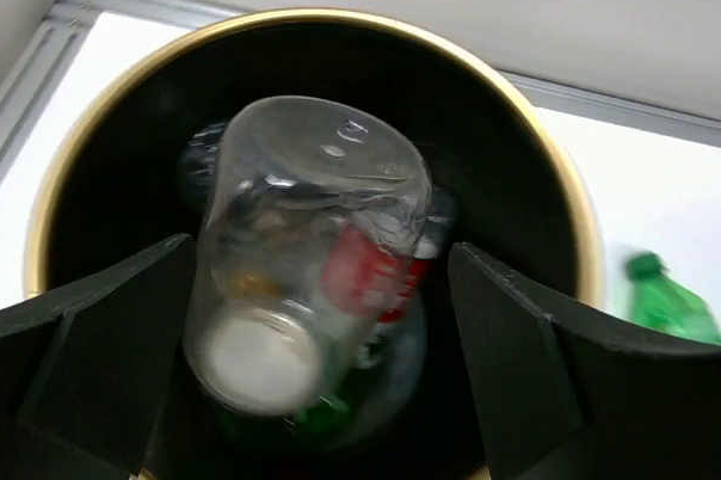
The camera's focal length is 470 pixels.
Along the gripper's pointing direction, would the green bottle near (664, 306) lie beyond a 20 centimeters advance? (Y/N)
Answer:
N
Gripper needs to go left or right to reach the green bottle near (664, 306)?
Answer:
Right
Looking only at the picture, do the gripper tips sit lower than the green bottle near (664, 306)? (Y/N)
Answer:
N
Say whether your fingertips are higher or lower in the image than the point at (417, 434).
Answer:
Higher
